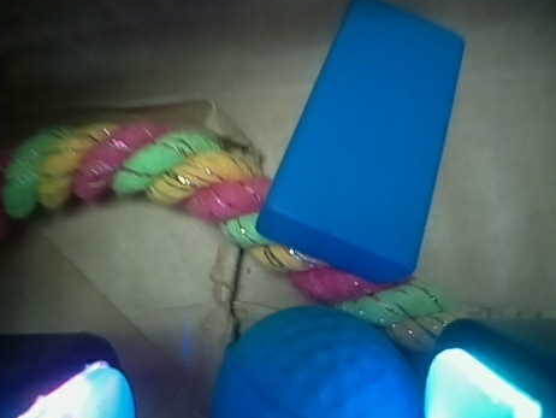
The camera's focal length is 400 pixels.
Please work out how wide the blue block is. About 2.8 centimetres.
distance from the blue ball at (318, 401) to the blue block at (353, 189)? About 3.7 centimetres.
